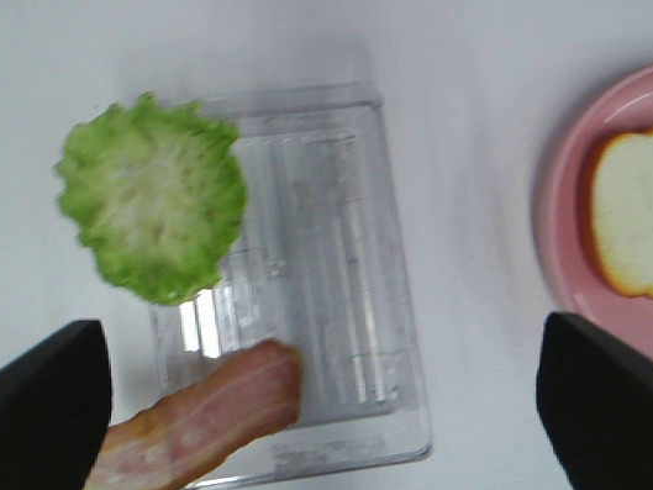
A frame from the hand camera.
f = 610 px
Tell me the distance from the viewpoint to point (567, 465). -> Close to 114 mm.
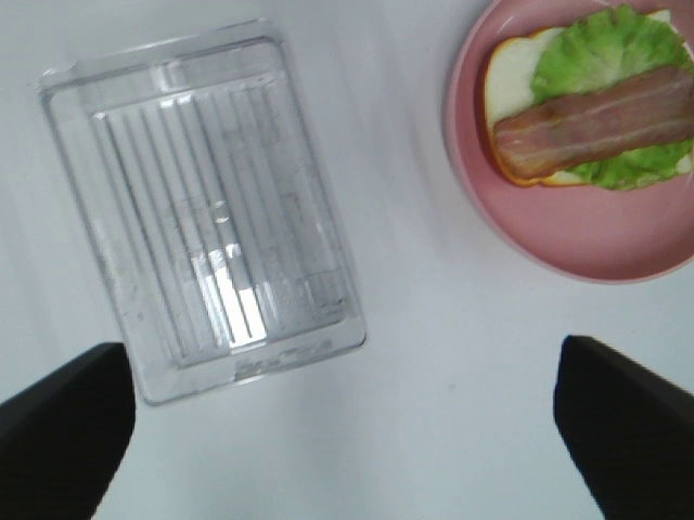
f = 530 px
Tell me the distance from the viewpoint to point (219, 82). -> Close to 342 mm.
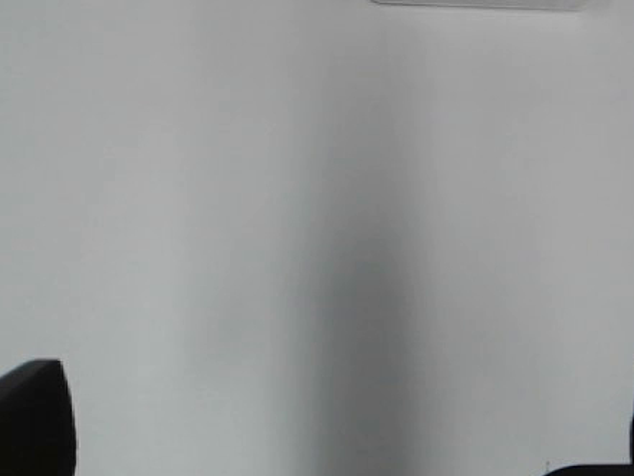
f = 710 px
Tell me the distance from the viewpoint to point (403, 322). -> Close to 356 mm.
